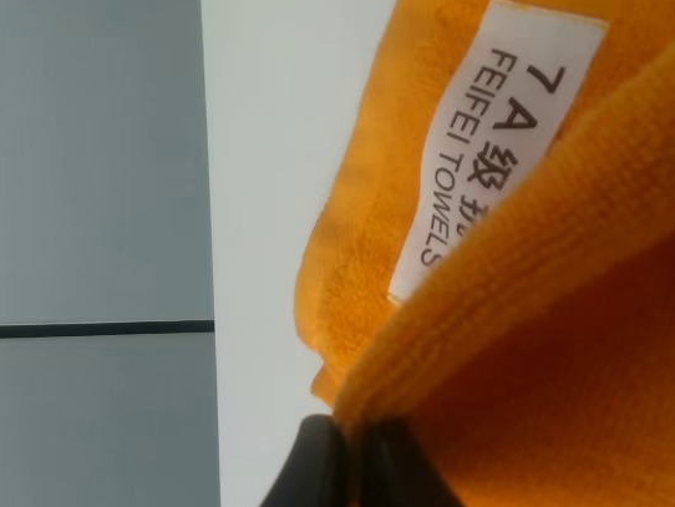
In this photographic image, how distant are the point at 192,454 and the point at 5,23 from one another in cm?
30.2

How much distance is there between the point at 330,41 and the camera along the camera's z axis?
0.860ft

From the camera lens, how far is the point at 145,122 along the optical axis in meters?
0.474

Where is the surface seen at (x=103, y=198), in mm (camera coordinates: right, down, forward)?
(-149, -35, 479)

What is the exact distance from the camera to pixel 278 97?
0.934 ft

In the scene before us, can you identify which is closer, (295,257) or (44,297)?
(295,257)

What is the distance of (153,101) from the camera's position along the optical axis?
18.58 inches

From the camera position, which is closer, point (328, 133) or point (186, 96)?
point (328, 133)

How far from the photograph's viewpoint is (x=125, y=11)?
45.0cm

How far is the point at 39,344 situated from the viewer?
0.497 meters

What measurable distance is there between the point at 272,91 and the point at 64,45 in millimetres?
227

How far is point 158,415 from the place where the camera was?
50.9cm

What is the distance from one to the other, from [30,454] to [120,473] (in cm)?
6.0

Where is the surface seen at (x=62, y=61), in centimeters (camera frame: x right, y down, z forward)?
(-16.6, -11.6, 45.7)

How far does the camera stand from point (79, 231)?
0.482m

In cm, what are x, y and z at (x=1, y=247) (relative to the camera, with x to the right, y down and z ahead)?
(-21.4, -0.4, 47.9)

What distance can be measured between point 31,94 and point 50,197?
0.209 feet

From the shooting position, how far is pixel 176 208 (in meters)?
0.490

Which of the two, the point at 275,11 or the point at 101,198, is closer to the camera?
the point at 275,11

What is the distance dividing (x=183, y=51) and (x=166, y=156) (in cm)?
6.6

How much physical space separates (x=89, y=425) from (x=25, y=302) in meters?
0.092
